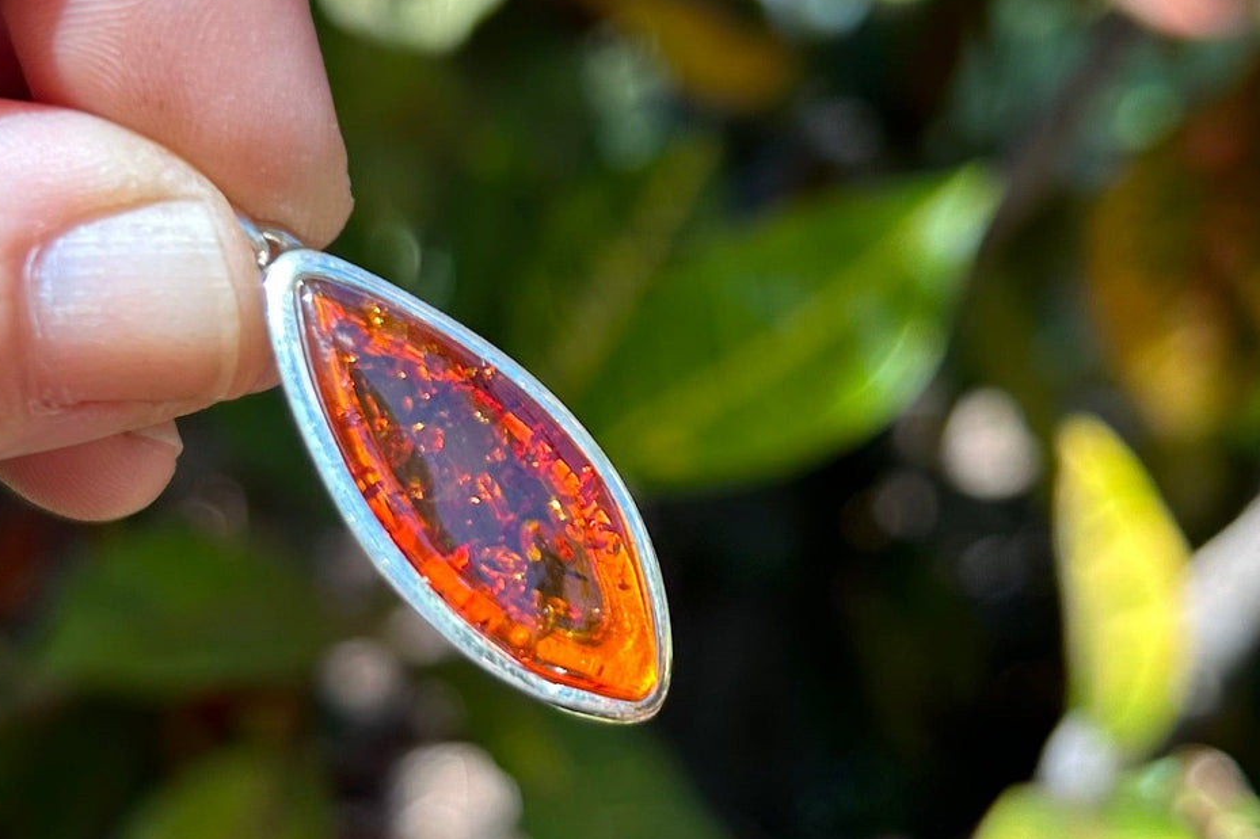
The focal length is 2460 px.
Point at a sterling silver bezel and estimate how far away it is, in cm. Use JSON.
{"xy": [375, 531], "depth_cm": 13.1}
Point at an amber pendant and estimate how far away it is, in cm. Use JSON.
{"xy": [469, 488], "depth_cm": 13.3}
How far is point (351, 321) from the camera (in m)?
0.13
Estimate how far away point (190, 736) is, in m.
0.20
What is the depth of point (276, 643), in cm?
17.0
